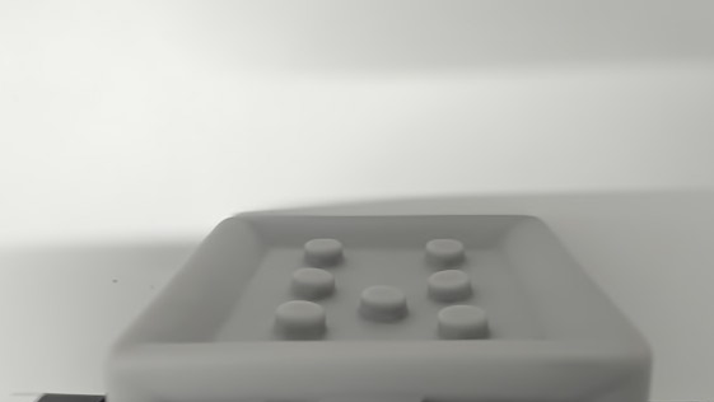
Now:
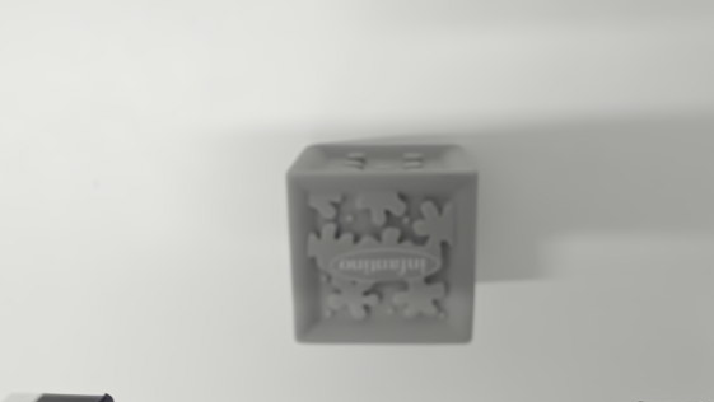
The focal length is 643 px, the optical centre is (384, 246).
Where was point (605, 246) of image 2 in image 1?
out of view
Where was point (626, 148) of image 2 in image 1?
out of view
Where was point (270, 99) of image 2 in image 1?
[143, 126]
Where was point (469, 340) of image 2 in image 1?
out of view
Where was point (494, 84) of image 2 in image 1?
[618, 95]
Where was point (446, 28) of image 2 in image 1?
out of view
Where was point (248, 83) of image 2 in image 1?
[95, 91]
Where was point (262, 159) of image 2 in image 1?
[134, 246]
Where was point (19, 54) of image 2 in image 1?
out of view
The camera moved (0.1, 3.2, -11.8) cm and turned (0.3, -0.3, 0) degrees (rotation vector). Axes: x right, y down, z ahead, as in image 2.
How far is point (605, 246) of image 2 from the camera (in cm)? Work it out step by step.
Match in image 1: out of view, so can't triangulate
Depth by eye ~ 23.9 cm
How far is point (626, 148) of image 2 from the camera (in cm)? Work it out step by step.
Match in image 1: out of view, so can't triangulate
Depth by eye ~ 22.9 cm
